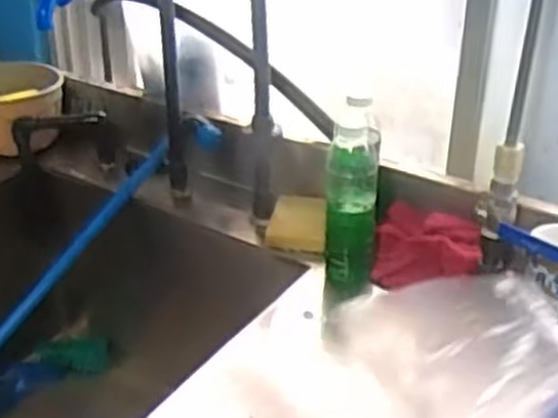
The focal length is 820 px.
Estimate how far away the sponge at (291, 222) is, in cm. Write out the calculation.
Opposite edges: (266, 227), (326, 227)
Real size ≈ 8.0 cm
Apparent size = 326 - 266 = 60 px
Depth = focal length × real size / apparent size = 820 × 8.0 / 60 = 109.3 cm
